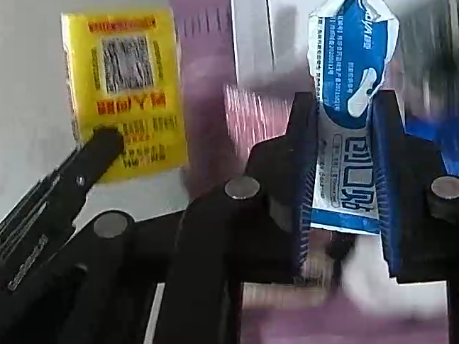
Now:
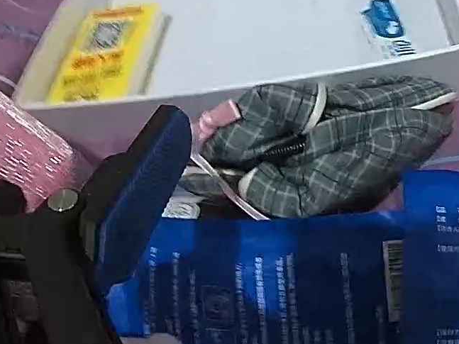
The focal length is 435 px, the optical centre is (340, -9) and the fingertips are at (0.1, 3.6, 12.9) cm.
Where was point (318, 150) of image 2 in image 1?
out of view
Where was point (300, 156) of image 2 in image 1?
[457, 63]
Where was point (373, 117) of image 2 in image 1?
out of view
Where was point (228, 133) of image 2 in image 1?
[407, 70]
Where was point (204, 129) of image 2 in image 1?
[388, 69]
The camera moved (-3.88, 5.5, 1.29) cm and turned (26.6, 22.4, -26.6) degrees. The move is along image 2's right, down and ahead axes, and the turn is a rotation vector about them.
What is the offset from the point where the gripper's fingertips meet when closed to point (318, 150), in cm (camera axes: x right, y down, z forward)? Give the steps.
In image 1: out of view, so can't triangulate
Estimated depth ~ 13.2 cm
Right of the camera ~ -0.7 cm
Down from the camera ~ 5.1 cm
From the fingertips = (right, down, depth) - fingertips = (-0.7, 5.1, 13.2) - (0.1, 3.6, 12.9) = (-0.8, 1.5, 0.3) cm
Is that point where the fingertips would close? maybe
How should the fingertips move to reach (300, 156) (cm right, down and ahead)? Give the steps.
In image 1: (457, 63)
Lens distortion: large, but it mostly cancels out here
Without the rotation = (457, 63) rotated by (-26.6, -22.4, 26.6) degrees = (184, 315)
Disparity in y = 315 - 156 = 159 px
Pixels from centre = 315 - (-9) = 324 px
Depth = (focal length * move down - pixels from centre * move ahead) / disparity = (435 * 5.5 - 324 * 1.29) / 159 = (2392.5 - 417.96) / 159 = 1974.54 / 159 = 12.4 cm
Right of the camera ~ -1.2 cm
Down from the camera ~ 5.0 cm
From the fingertips = (right, down, depth) - fingertips = (-1.2, 5.0, 12.4) - (0.1, 3.6, 12.9) = (-1.3, 1.4, -0.5) cm
Is that point where the fingertips would close? maybe
